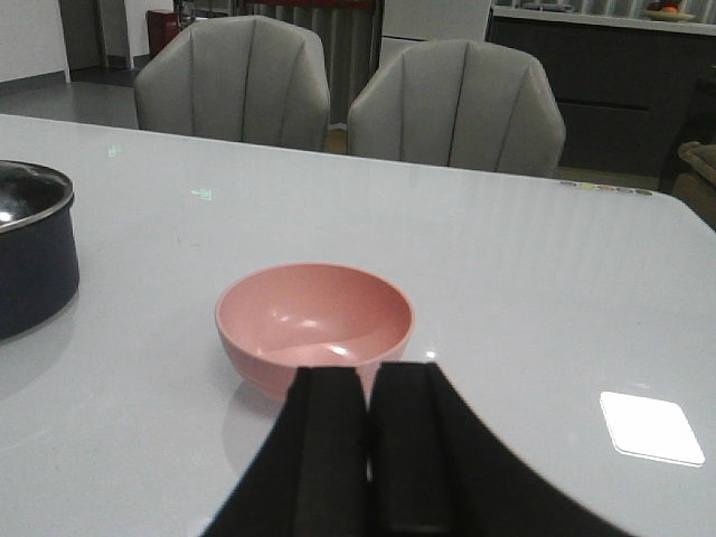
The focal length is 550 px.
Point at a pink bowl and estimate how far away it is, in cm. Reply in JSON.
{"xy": [286, 318], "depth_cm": 43.1}
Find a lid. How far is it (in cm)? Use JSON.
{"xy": [36, 190], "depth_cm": 50.3}
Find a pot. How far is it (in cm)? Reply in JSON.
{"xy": [38, 254], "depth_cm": 40.9}
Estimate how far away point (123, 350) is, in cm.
41.7
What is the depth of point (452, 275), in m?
0.57
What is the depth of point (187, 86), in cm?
138.1
